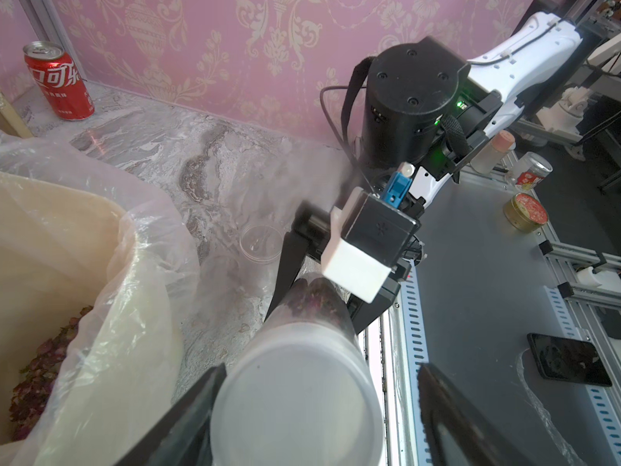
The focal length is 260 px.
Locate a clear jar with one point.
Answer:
[307,323]

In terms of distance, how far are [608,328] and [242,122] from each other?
1003 millimetres

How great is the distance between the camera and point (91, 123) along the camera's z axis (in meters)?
0.56

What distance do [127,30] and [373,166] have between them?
695 millimetres

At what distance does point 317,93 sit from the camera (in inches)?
25.55

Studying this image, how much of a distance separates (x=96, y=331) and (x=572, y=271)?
92.9cm

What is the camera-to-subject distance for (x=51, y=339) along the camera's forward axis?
34.0 cm

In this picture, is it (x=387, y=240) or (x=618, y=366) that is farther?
(x=618, y=366)

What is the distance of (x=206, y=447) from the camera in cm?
8.3

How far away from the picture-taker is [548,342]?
508 millimetres

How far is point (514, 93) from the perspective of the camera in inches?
11.12

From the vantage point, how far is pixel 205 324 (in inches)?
16.12

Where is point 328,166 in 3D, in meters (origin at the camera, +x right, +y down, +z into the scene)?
(0.046, -0.155, 0.647)

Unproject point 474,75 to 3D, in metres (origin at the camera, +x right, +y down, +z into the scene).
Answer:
(0.173, -0.155, 0.265)

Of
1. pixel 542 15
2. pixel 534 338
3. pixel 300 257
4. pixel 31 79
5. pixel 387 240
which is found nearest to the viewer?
pixel 387 240

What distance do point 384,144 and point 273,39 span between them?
0.53 metres

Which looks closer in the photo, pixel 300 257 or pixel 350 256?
pixel 350 256

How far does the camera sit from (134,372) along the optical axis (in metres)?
0.16
